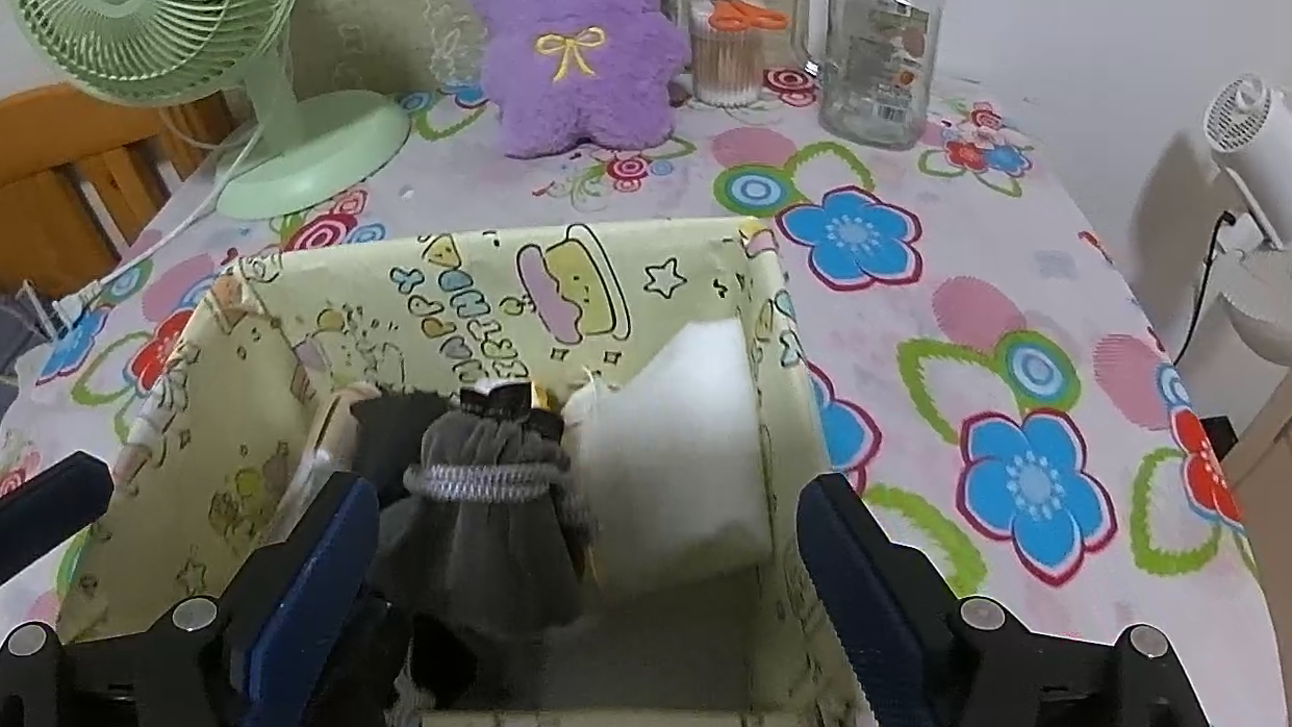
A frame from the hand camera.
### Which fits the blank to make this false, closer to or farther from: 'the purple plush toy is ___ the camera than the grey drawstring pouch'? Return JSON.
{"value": "closer to"}

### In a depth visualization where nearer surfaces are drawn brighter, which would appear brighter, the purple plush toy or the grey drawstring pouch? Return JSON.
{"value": "the grey drawstring pouch"}

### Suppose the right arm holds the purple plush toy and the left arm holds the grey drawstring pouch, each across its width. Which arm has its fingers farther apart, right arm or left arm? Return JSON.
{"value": "right arm"}

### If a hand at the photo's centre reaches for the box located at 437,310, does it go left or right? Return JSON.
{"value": "left"}

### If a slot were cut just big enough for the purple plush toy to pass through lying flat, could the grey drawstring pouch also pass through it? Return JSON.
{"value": "yes"}

